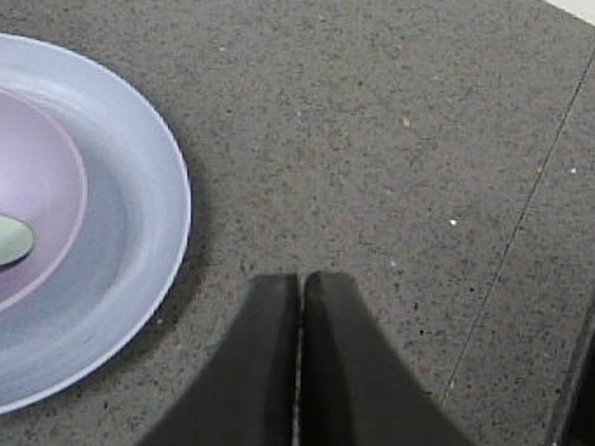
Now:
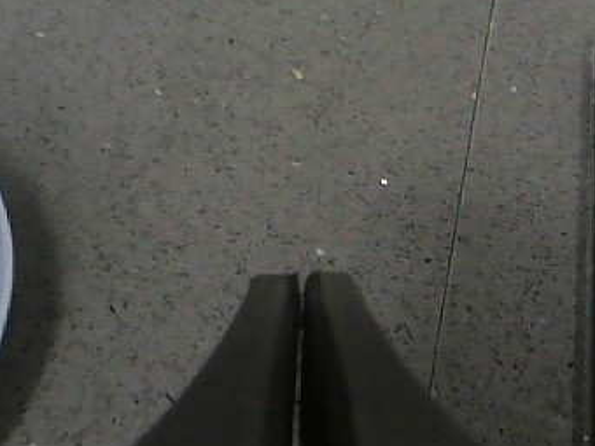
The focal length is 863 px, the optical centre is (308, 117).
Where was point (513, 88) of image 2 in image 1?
[573, 170]
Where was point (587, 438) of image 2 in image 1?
[555, 444]
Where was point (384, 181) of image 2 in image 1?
[452, 221]
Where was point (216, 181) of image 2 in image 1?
[329, 192]
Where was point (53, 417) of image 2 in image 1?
[194, 332]
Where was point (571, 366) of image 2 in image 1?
[557, 392]
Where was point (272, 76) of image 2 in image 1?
[386, 118]
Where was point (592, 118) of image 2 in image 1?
out of view
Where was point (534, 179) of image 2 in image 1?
[569, 246]
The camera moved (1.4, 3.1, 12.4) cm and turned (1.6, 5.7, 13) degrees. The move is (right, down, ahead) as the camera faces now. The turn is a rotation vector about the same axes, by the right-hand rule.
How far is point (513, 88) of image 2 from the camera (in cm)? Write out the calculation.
In image 1: (573, 170)
Lens distortion: small
With the camera's turn undone = (573, 170) rotated by (-1.6, -5.7, -13) degrees = (490, 142)
Disparity in y = 142 − 88 = 54 px
Pixels from centre = 142 − 117 = 25 px
Depth = (focal length × move down − pixels from centre × move ahead) / disparity = (863 × 3.1 − 25 × 12.4) / 54 = (2675.3 − 310) / 54 = 2365.3 / 54 = 43.8 cm
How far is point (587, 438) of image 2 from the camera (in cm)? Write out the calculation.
In image 1: (555, 444)
Lens distortion: small
With the camera's turn undone = (555, 444) rotated by (-1.6, -5.7, -13) degrees = (535, 409)
Disparity in x = 535 − 587 = -52 px
Pixels from centre = 535 − 308 = 227 px
Depth = (focal length × move right − pixels from centre × move ahead) / disparity = (863 × 1.4 − 227 × 12.4) / (-52) = (1208.2 − 2814.8) / (-52) = -1606.6 / (-52) = 30.9 cm
